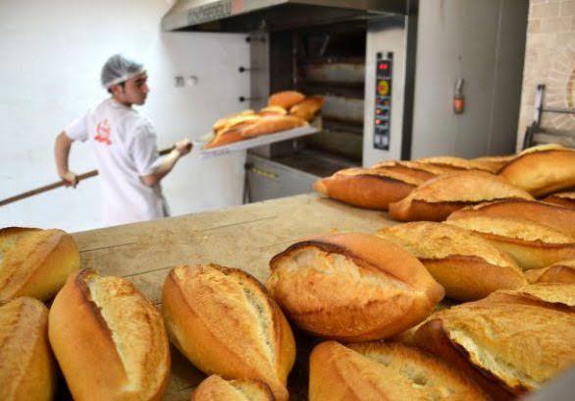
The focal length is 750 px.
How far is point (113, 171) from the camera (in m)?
3.939
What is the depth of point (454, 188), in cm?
258.5
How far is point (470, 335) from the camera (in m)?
1.952
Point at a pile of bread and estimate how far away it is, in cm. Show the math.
Position in the image: (267, 118)
Opposite edges: (204, 145), (324, 99)
Apparent size = sqrt((324 - 204)**2 + (145 - 99)**2) = 129 px
Real size ~ 65.9 cm
Depth = focal length * real size / apparent size = 750 * 65.9 / 129 = 383.1 cm
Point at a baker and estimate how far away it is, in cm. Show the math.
Position in the image: (123, 146)
Opposite edges: (109, 58), (132, 221)
Apparent size = sqrt((132 - 109)**2 + (221 - 58)**2) = 165 px
Real size ~ 85.4 cm
Depth = focal length * real size / apparent size = 750 * 85.4 / 165 = 388.2 cm
